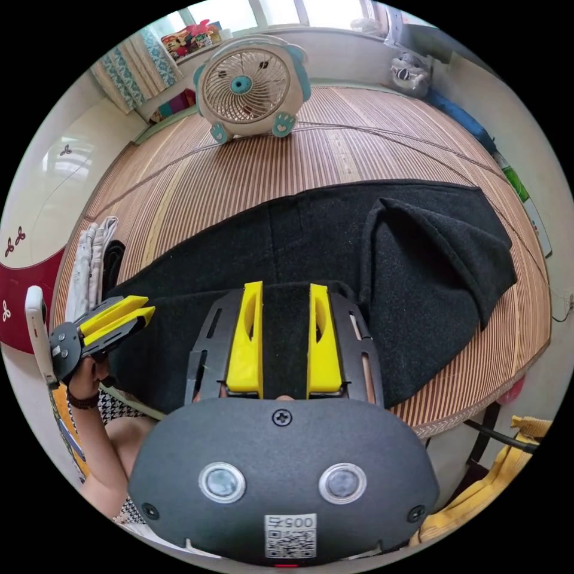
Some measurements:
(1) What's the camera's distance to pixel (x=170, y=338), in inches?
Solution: 9 in from the camera.
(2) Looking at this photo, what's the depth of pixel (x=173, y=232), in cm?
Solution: I'd say 29 cm.
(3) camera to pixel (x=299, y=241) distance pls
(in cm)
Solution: Pixel (x=299, y=241) sits about 24 cm away.
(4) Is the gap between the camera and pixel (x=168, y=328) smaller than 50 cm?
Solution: yes
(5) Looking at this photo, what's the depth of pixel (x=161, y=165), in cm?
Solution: Depth: 41 cm.
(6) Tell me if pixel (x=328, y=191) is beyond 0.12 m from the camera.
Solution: yes
